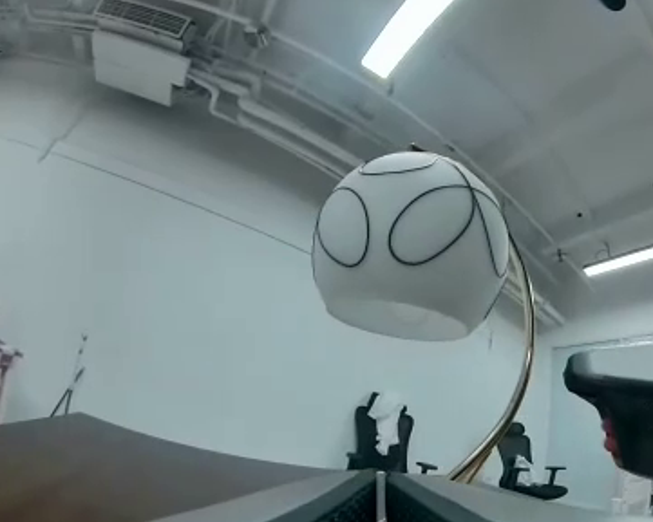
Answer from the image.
I want to know how far the spot at pixel (541, 436) is from the camera. Round it.
Answer:
The depth is 2.6 meters.
Would the spot at pixel (364, 365) be more than 1 meter from the camera in this shot?
Answer:
Yes
What distance separates the spot at pixel (134, 403) from the camera? Round it.
Answer:
Depth: 1.5 meters.
Looking at this photo, what's the depth of the spot at pixel (585, 118)? Round it.
Answer:
The camera is 1.8 meters from the spot at pixel (585, 118).
How far off is the spot at pixel (174, 130) from whoever took this picture? Round it.
Answer:
Depth: 2.3 meters.
Is distance camera to the spot at pixel (550, 116) smaller than 5 meters?
Answer:
Yes
What's the range from the camera to the spot at pixel (283, 297)? Round it.
Answer:
Somewhere near 2.2 meters.
what is distance between the spot at pixel (541, 436) and the spot at pixel (174, 130)
Round it.
Answer:
The distance is about 5.6 meters.
